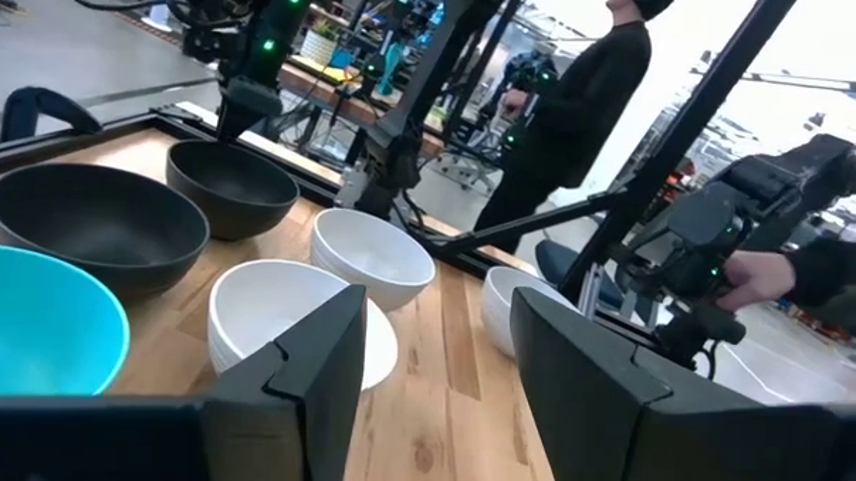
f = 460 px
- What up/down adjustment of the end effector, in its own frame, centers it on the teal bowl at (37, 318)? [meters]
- 0.098 m down.
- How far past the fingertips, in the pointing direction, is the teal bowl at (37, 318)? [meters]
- Around 0.158 m.
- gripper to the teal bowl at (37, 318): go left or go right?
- Left.
